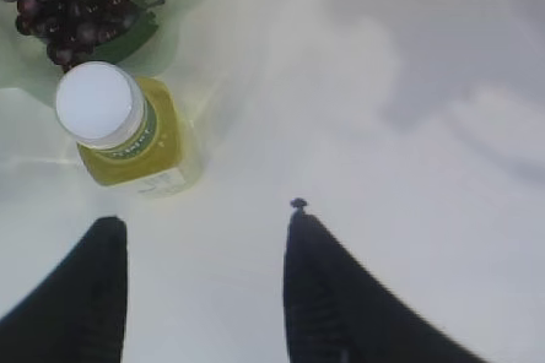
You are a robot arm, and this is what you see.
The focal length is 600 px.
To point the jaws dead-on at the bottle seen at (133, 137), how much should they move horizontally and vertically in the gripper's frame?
left by 1.3 inches / down by 2.1 inches
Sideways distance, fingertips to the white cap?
left by 1.9 inches
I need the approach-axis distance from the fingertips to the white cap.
6.4 inches
